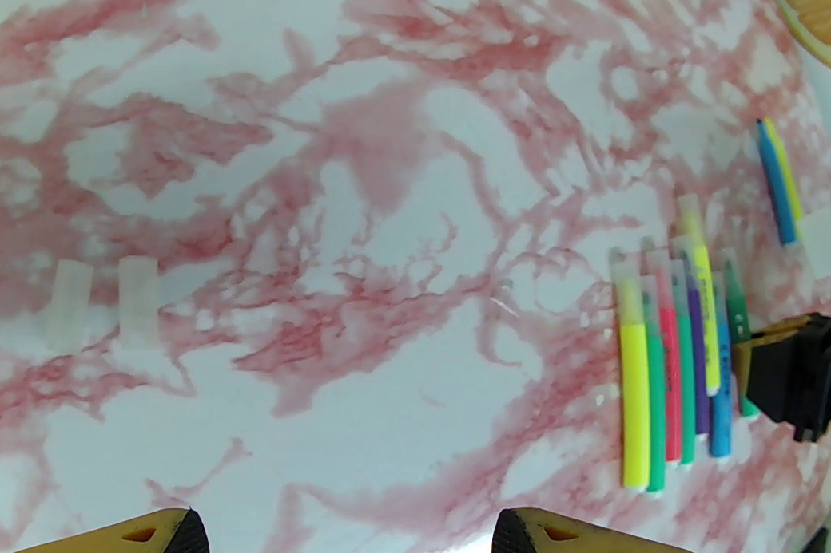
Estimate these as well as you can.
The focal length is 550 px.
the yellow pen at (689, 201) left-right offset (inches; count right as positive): 9.5
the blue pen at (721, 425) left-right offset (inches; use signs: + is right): 10.3
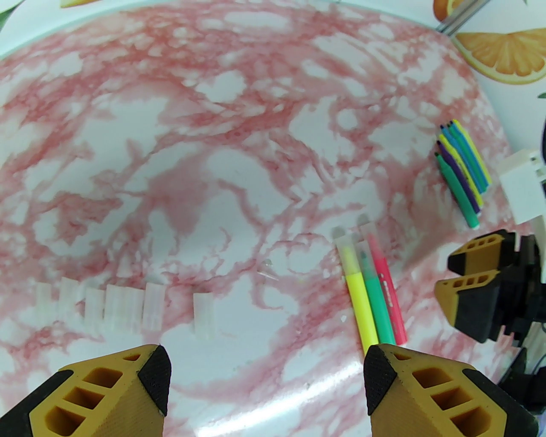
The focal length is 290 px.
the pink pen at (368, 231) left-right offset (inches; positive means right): 4.4
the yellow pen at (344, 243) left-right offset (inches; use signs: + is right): 3.2
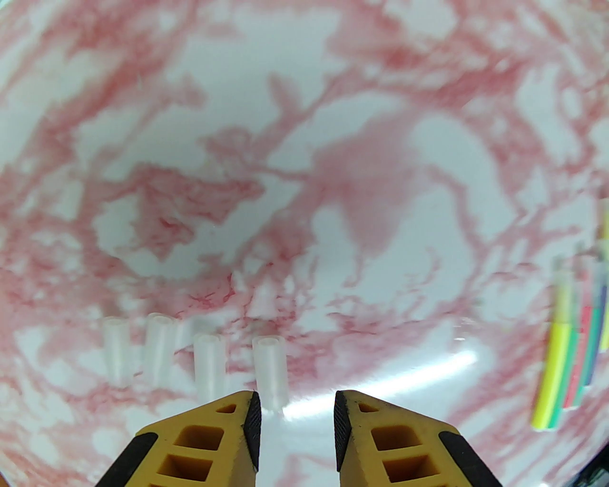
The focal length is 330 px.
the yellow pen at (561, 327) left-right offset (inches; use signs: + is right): 7.3
